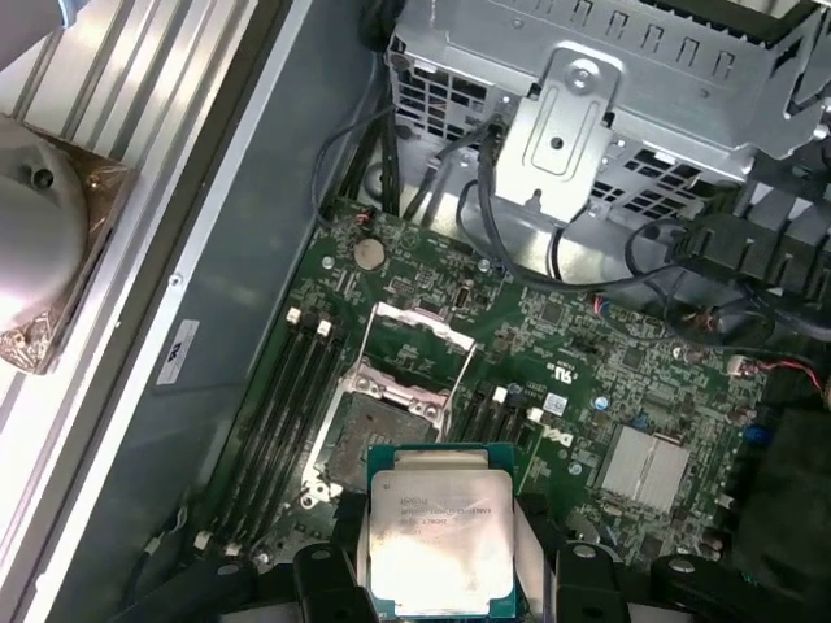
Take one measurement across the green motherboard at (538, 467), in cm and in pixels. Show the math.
Physical size: about 30.0 cm
Endpoints: (260, 360), (704, 532)
Size in pixels = sqrt((704 - 260)^2 + (532 - 360)^2) = 476 px
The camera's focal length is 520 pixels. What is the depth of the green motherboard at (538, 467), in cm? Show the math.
Depth = focal length * physical size / size in pixels = 520 * 30.0 / 476 = 32.8 cm
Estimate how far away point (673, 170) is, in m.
0.272
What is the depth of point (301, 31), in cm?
19.5
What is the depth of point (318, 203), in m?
0.327
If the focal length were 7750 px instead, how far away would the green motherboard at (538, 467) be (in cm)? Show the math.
Depth = focal length * physical size / size in pixels = 7750 * 30.0 / 476 = 488.4 cm
